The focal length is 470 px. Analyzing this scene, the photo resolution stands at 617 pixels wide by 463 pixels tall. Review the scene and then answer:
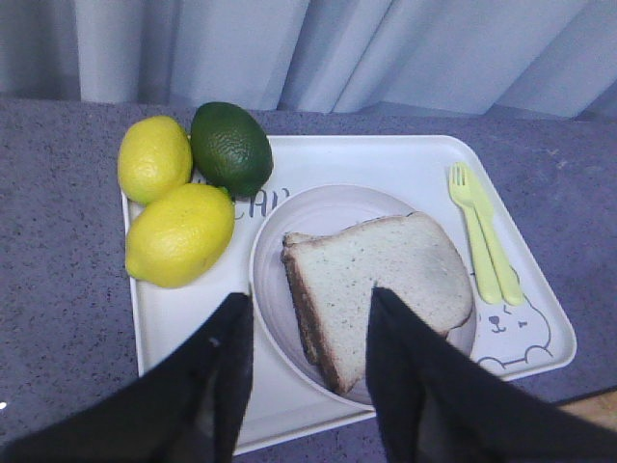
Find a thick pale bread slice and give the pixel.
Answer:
(376, 281)

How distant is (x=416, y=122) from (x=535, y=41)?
5.75 inches

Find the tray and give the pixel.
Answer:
(194, 318)

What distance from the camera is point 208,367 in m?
0.079

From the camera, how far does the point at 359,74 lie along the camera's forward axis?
0.464 m

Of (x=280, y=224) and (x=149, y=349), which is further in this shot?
(x=280, y=224)

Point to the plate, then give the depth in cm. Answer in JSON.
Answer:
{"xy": [274, 242], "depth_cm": 40.6}

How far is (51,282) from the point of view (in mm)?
330

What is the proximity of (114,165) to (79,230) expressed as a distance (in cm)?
6.6

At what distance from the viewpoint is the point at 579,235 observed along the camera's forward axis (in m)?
0.544

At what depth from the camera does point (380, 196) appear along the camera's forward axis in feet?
1.511

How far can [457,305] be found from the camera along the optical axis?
36.9 centimetres

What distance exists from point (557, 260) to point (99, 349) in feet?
1.486

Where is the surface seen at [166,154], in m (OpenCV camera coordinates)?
(-0.106, -0.041, 0.351)

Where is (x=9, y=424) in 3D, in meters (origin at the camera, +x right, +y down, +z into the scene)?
(-0.178, 0.127, 0.281)

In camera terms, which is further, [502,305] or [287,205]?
[502,305]

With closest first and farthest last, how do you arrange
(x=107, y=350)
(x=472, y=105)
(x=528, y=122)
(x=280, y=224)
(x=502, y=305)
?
(x=107, y=350)
(x=280, y=224)
(x=502, y=305)
(x=472, y=105)
(x=528, y=122)

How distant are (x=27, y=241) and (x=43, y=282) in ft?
0.113

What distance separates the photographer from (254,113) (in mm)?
476

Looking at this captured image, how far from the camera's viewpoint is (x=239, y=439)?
31.5cm
